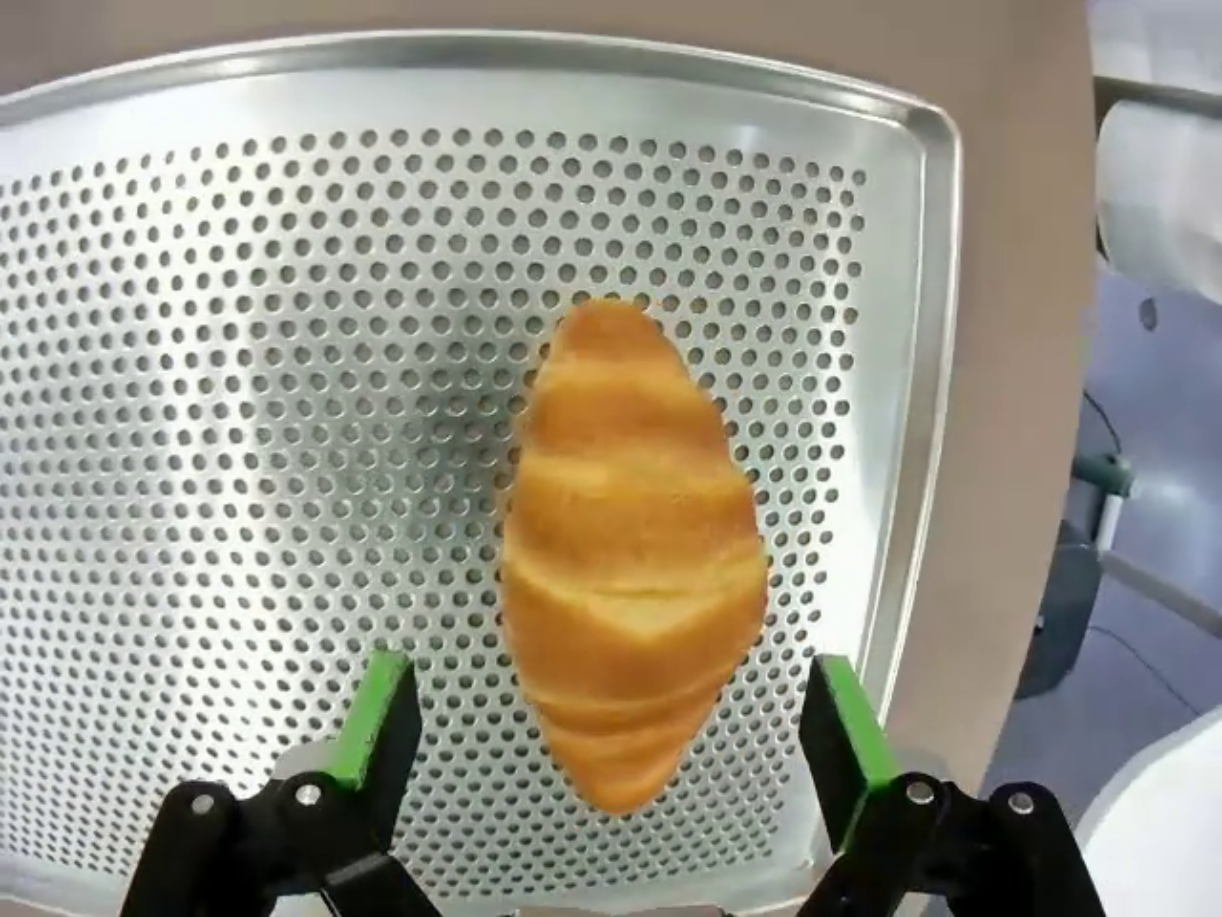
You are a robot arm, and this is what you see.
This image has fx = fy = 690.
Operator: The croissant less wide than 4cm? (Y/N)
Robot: N
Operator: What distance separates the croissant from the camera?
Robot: 15.0cm
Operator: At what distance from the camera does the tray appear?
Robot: 15.9cm
